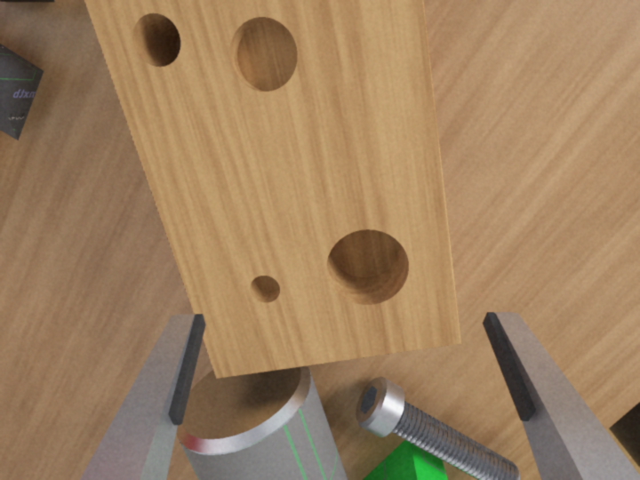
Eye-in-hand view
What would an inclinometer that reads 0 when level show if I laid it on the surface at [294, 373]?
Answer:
90°
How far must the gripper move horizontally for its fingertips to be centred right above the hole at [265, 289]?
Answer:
42 mm
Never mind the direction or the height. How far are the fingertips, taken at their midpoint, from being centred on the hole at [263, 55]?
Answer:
84 mm
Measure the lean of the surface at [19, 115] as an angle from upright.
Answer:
0°
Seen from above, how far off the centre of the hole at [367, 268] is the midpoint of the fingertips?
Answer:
14 mm
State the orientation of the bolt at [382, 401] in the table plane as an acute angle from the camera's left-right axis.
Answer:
32°
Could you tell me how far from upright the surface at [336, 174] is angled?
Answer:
90°
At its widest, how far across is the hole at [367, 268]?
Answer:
37 mm
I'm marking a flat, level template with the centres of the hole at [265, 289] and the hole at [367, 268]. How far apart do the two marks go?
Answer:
48 mm
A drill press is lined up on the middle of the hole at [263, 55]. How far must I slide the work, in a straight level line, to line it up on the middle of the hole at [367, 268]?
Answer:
97 mm
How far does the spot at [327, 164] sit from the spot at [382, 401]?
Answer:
139 mm
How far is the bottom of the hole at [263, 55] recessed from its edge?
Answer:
12 mm
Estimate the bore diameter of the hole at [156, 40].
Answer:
19 mm
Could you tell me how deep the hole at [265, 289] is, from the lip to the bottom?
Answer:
11 mm
